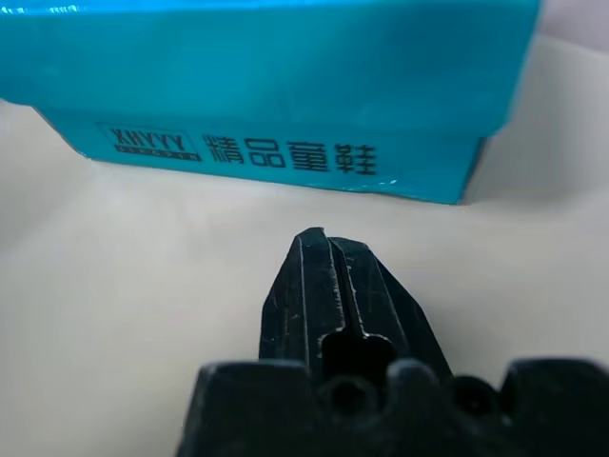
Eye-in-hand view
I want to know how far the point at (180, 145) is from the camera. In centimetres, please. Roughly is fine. Approximately 18cm.
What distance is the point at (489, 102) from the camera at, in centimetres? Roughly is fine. Around 11cm.
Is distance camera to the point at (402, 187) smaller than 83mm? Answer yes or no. No
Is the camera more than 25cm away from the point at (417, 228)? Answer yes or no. No
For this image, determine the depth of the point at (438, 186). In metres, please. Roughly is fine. The camera is 0.15m from the point at (438, 186).
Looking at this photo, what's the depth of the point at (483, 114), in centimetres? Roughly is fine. That's 11cm.
